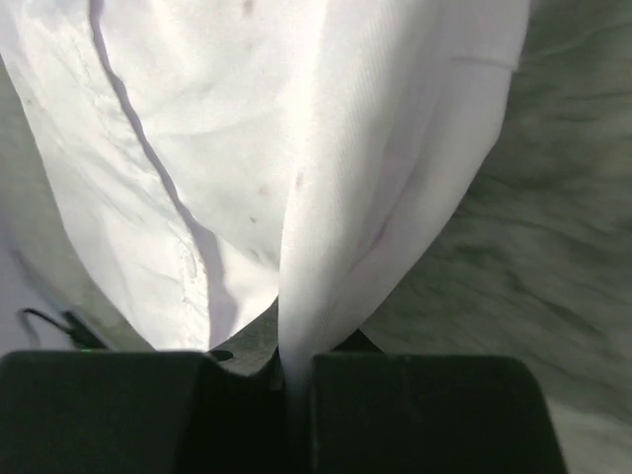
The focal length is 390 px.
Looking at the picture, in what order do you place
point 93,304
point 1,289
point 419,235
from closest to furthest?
point 419,235 → point 93,304 → point 1,289

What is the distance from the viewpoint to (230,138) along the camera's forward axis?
0.138 metres

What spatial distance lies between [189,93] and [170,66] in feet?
0.042

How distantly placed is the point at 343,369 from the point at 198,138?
0.135 m

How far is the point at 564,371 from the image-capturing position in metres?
0.113

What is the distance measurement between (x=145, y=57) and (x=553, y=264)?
16.2 centimetres

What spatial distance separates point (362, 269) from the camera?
95mm

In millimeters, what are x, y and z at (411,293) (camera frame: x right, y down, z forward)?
(31, 21, 137)

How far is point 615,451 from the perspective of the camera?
11.3 cm

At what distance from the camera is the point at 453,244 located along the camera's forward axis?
0.387ft

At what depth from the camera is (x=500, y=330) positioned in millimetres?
120

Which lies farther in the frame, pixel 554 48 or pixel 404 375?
pixel 554 48

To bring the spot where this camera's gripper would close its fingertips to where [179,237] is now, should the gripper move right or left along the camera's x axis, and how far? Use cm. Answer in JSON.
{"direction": "left", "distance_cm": 6.6}

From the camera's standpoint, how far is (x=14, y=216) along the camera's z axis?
549 mm

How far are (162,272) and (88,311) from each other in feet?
1.217

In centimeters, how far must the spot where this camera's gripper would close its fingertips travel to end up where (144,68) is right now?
10.9

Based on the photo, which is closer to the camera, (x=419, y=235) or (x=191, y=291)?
(x=419, y=235)

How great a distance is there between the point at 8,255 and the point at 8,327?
0.463ft

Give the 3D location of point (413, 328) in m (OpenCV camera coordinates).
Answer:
(0.033, 0.035, 0.144)

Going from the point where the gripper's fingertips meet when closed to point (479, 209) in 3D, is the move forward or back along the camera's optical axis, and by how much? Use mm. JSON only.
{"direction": "back", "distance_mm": 41}

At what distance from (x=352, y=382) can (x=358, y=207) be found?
0.178 feet

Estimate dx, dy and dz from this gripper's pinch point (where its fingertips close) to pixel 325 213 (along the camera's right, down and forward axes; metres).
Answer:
(0.006, -0.023, -0.067)

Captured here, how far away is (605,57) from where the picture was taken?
0.078 m

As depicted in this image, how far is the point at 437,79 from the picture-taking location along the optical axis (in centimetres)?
8.1

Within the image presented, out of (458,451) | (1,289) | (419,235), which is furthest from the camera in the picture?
(1,289)

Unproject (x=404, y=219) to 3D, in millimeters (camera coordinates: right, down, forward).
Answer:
(20, -4, 95)
